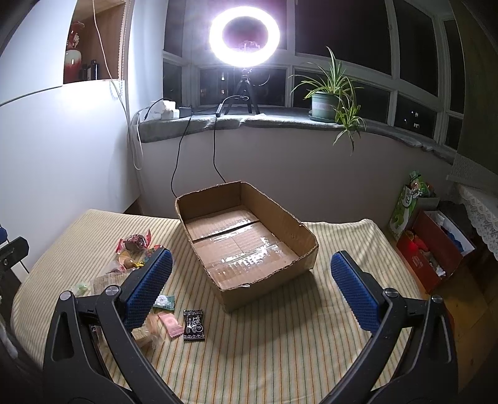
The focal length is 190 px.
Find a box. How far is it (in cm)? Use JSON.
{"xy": [249, 246], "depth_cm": 34.6}
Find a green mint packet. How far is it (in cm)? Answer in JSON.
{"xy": [163, 302], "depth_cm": 22.6}
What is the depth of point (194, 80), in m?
1.168
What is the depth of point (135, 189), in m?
0.722
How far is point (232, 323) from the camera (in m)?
0.215
